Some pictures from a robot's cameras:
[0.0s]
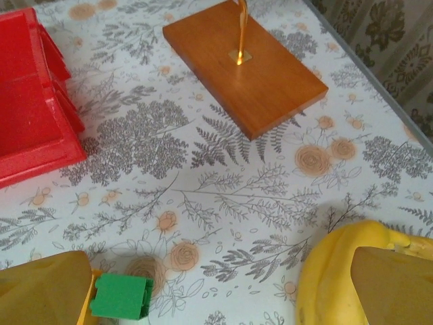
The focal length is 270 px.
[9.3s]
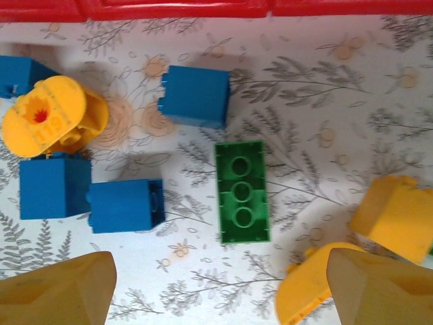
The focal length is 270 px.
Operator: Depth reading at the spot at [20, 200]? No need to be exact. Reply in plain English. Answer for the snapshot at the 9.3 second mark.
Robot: The estimated depth of the spot at [20, 200] from the camera is 17 centimetres.
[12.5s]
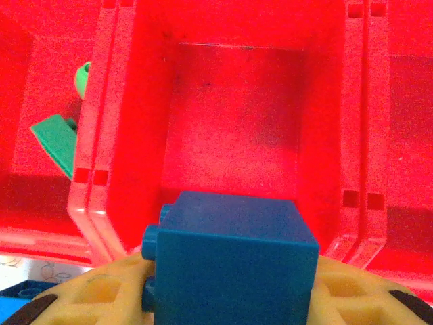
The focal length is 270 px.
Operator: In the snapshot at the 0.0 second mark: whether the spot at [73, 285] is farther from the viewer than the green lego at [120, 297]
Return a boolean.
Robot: False
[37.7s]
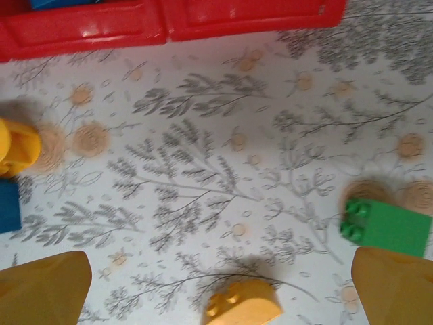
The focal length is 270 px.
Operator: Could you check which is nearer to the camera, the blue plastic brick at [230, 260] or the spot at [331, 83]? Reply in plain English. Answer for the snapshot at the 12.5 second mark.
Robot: Looking at the blue plastic brick at [230, 260] and the spot at [331, 83], what sits nearer the lens is the blue plastic brick at [230, 260].
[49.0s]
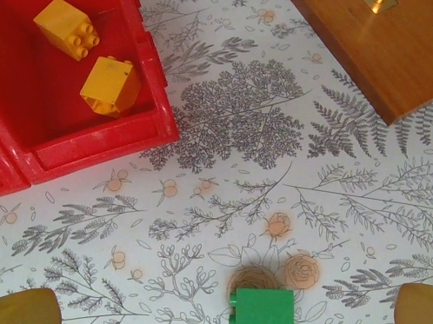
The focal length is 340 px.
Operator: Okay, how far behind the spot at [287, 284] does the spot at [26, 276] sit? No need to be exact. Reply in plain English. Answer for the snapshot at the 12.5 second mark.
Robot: The distance from the camera to the spot at [26, 276] exceeds that to the spot at [287, 284] by 13 centimetres.
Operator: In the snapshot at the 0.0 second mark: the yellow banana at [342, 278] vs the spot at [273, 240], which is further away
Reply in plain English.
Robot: Between the yellow banana at [342, 278] and the spot at [273, 240], the object deeper in the scene is the spot at [273, 240].
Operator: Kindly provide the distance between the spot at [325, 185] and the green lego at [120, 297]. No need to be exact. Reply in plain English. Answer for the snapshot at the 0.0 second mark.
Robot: distance from the spot at [325, 185] to the green lego at [120, 297] is roughly 23 centimetres
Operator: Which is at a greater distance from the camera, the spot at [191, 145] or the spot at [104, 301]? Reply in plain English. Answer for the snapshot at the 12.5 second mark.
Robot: As for the spot at [191, 145] and the spot at [104, 301], the farther away is the spot at [191, 145].
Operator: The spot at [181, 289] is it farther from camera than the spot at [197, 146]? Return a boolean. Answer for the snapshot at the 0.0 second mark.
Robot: False
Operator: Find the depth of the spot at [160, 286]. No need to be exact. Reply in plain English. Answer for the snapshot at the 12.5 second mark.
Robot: The z-distance from the camera to the spot at [160, 286] is 6 centimetres.
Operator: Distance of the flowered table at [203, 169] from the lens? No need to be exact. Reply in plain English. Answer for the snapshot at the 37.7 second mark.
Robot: The camera is separated from the flowered table at [203, 169] by 21 centimetres.
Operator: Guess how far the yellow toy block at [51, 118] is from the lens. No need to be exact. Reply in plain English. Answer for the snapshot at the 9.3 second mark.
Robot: Judging by eye, the yellow toy block at [51, 118] is 17 centimetres from the camera.
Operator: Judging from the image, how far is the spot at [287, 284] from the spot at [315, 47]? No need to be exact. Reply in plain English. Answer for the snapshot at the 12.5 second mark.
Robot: From the spot at [287, 284] to the spot at [315, 47] it is 15 centimetres.
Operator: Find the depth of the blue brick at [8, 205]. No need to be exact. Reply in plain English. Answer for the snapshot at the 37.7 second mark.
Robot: The camera is separated from the blue brick at [8, 205] by 20 centimetres.
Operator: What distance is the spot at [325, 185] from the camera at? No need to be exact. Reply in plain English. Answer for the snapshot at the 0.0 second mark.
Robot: The spot at [325, 185] lies at roughly 29 centimetres from the camera.
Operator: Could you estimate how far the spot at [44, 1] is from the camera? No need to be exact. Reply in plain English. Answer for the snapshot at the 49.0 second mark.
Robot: Judging by eye, the spot at [44, 1] is 32 centimetres from the camera.
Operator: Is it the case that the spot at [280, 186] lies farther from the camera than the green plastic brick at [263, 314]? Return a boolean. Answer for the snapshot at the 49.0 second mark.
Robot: True
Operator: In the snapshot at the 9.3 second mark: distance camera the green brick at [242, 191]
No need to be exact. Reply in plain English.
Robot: Measured from the camera, the green brick at [242, 191] is 17 centimetres away.
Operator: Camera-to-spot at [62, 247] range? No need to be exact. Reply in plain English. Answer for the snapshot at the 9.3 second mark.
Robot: In camera coordinates, the spot at [62, 247] has a depth of 20 centimetres.
